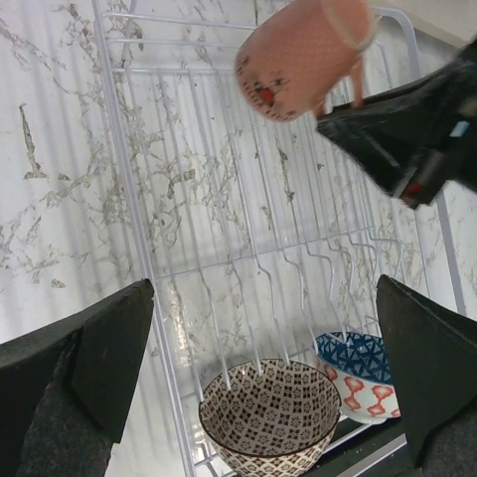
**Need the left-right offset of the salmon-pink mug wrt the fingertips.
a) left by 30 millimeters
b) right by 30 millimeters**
b

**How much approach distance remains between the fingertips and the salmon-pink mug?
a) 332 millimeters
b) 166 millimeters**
b

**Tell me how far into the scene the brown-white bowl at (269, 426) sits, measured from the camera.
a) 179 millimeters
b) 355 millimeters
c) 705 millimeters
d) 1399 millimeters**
b

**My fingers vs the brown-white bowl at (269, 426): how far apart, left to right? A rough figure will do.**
right by 3 millimeters

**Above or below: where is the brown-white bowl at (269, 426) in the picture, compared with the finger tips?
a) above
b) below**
b

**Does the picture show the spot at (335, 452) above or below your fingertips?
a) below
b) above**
a

